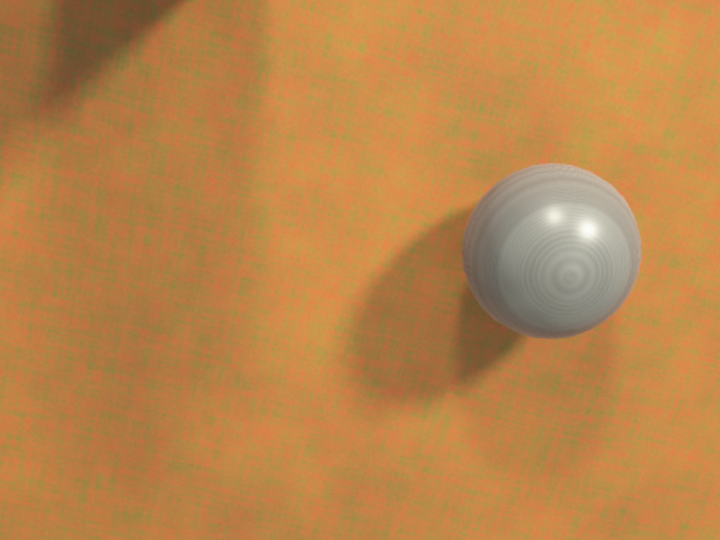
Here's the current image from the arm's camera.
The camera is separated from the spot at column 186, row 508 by 0.310 m.
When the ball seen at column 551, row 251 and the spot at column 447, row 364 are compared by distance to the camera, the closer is the ball seen at column 551, row 251.
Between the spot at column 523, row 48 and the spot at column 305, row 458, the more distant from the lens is the spot at column 305, row 458.
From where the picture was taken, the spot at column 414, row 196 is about 0.274 m away.
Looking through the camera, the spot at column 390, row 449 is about 0.301 m away.
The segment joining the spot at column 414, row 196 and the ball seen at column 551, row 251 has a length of 0.067 m.
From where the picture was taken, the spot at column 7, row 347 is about 0.292 m away.
